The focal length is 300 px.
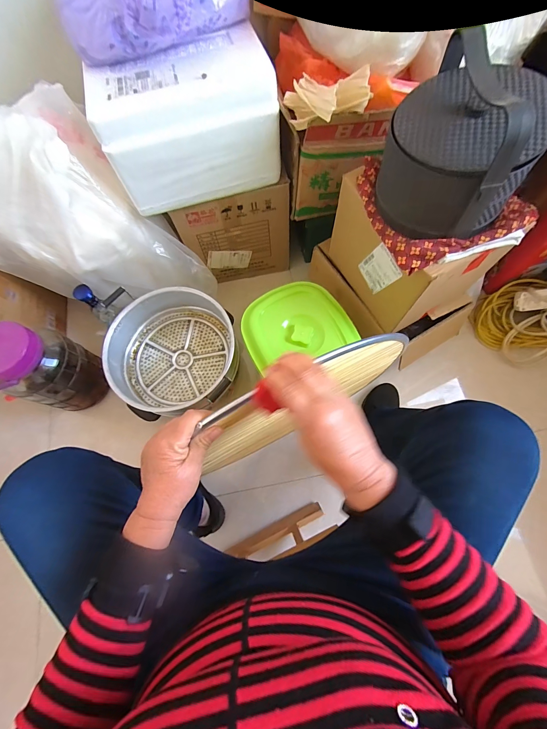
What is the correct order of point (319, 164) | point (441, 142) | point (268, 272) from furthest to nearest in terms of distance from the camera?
1. point (268, 272)
2. point (319, 164)
3. point (441, 142)

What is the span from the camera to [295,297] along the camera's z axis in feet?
2.341

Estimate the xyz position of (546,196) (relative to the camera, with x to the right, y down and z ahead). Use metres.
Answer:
(0.610, -0.375, 0.676)

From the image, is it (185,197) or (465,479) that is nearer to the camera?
(465,479)

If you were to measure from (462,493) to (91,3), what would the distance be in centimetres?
90.6

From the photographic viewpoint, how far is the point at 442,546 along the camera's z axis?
0.934ft

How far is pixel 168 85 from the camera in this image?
0.533 metres

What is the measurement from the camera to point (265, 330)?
2.329 ft

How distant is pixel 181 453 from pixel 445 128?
22.08 inches

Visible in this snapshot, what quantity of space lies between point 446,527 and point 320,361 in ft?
0.686

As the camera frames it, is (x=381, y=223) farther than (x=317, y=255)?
No

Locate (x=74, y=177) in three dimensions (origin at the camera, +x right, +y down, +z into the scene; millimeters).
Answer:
(-394, -370, 599)

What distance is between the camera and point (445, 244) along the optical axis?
1.637ft

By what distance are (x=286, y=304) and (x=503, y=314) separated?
0.698 metres

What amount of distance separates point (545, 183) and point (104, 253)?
3.342 feet

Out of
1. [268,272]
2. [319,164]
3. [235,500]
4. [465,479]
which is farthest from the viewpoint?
[268,272]

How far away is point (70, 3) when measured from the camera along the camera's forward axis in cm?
50.2

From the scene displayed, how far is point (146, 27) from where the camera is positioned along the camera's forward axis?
19.66 inches

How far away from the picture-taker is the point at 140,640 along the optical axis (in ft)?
1.042

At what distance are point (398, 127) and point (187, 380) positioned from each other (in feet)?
2.255

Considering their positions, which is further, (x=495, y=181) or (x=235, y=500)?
(x=235, y=500)

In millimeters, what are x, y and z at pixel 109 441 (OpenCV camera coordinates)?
(-501, 236, 924)

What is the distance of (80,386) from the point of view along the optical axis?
79.9 cm
